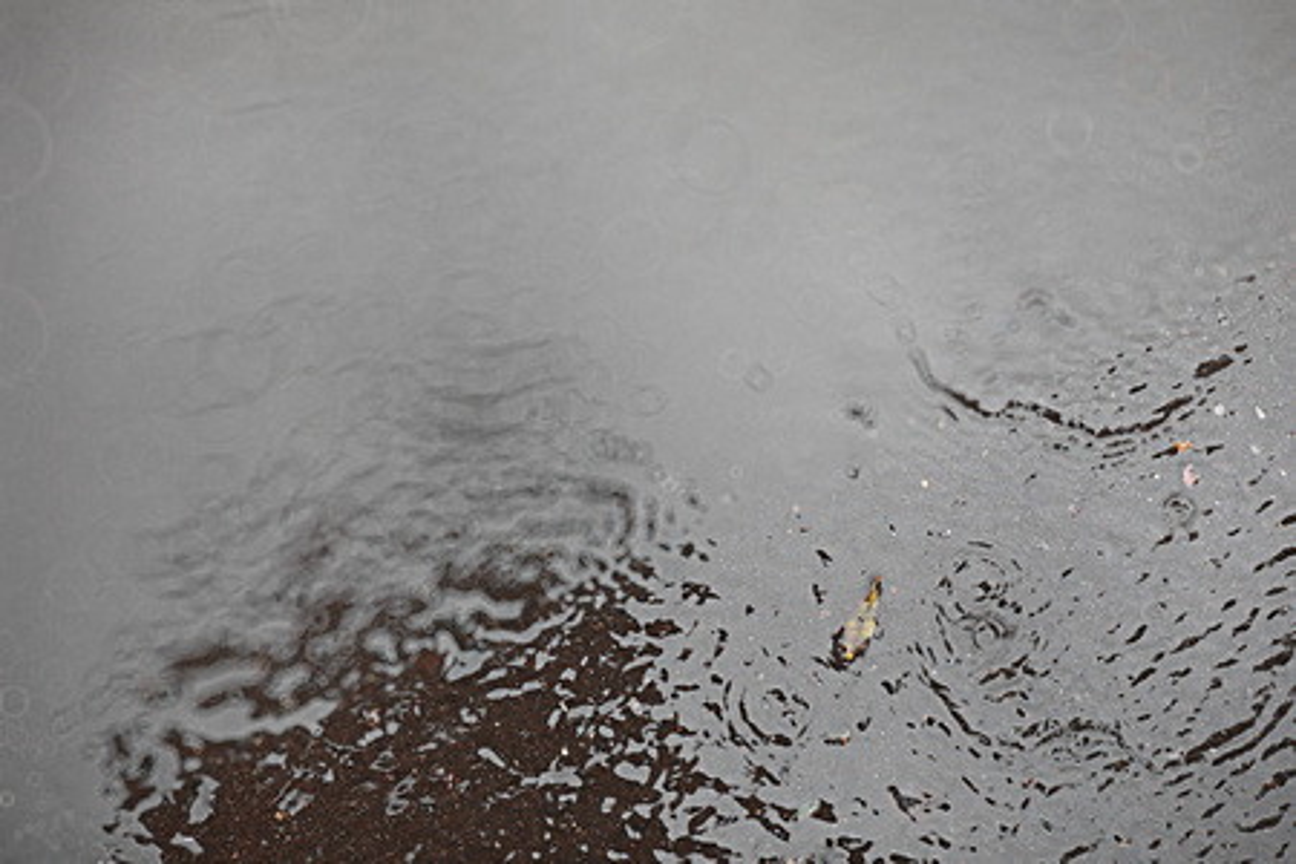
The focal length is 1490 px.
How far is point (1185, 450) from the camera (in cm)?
101.6
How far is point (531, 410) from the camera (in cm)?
103.4
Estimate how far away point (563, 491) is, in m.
1.024
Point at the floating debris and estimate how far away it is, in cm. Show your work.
Pixel: (862, 626)
Opposite edges: (848, 660), (879, 577)
Apparent span = √((879 − 848)² + (660 − 577)²) = 89 px
Physical span ≈ 6.0 cm
Distance from the camera = focal length × physical span ÷ apparent span = 1490 × 6.0 ÷ 89 = 100.4 cm
